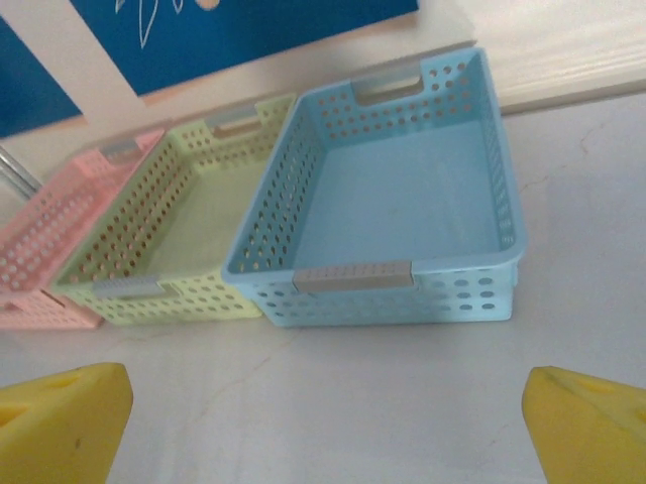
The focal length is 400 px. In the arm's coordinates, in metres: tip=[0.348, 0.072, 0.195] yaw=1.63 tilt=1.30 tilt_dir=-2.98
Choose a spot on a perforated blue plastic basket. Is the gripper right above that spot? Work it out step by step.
Perforated blue plastic basket: pixel (373, 277)
Spot straight below the gripper: below the picture
Gap right in the picture ≈ -0.005 m
Gap up in the picture ≈ 0.119 m
Picture right, in the arm's axes = (cos(yaw), sin(yaw)) = (cos(1.63), sin(1.63)) = (-0.059, 0.998)
Picture up, in the arm's axes = (-sin(yaw), cos(yaw)) = (-0.998, -0.059)
Move = gap right × picture right + gap up × picture up = -0.005 × (-0.059, 0.998) + 0.119 × (-0.998, -0.059) = (-0.118, -0.012) m
Goal = tip + move = (0.348, 0.072) + (-0.118, -0.012) = (0.230, 0.060) m
Length of the move = √((-0.118)² + (-0.012)²) = 0.119 m
Lined up (within 0.02 m)? 0.119 ≥ 0.02, so no
